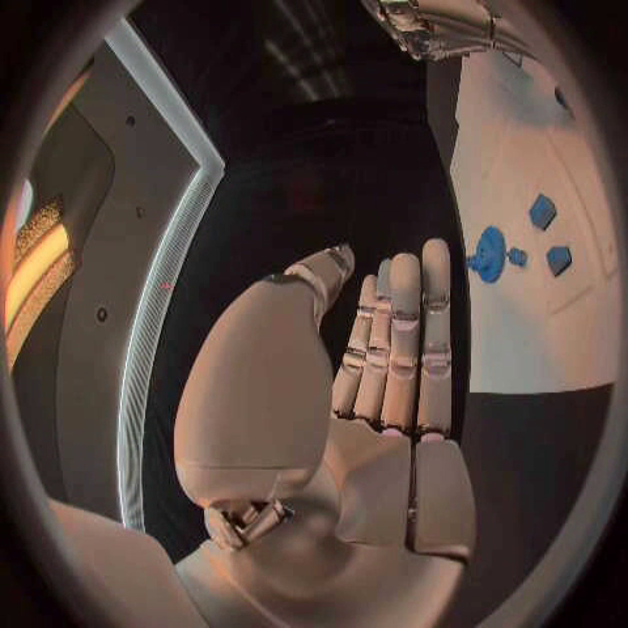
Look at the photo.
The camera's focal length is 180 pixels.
- Tell me how far into the scene pixel 313,217 sits, measured from the camera.
A: 116.9 inches
B: 32.2 inches
C: 16.9 inches
D: 61.3 inches
- B: 32.2 inches
- Tell me how far into the scene pixel 186,195 sits, measured from the camera.
A: 85.3 inches
B: 44.1 inches
- B: 44.1 inches
- Tell me how far into the scene pixel 185,264 sits, measured from the camera.
A: 21.2 inches
B: 45.3 inches
- B: 45.3 inches
- Tell me how far into the scene pixel 209,189 sits, measured from the camera.
A: 49.9 inches
B: 25.7 inches
C: 96.8 inches
- A: 49.9 inches
